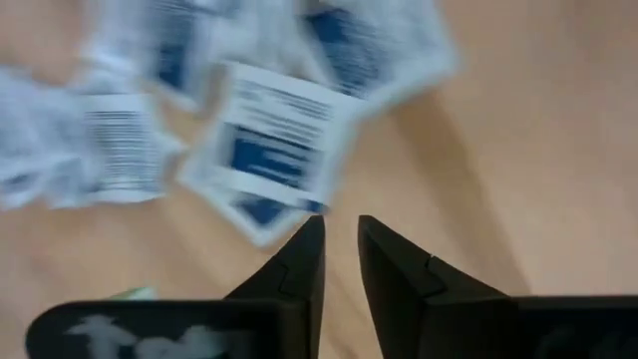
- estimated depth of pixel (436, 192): 13.5 centimetres.
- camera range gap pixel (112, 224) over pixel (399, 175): 2.9 centimetres.
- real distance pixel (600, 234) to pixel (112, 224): 22.2 centimetres.
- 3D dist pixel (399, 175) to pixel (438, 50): 4.9 centimetres.
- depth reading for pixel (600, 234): 13.1 centimetres.
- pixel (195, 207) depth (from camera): 15.3 centimetres.
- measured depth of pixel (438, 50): 11.6 centimetres.
